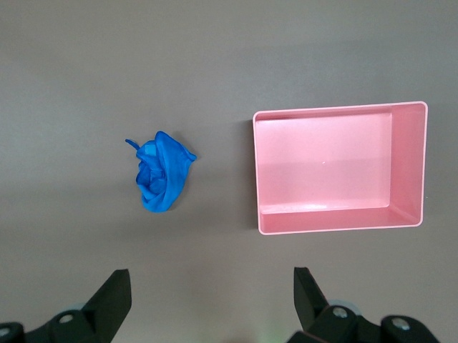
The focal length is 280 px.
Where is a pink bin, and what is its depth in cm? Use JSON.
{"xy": [339, 168], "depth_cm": 62.2}
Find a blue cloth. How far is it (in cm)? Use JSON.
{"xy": [164, 157], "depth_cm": 59.7}
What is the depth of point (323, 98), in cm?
60.3
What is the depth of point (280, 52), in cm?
59.1
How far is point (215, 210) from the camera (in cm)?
65.2
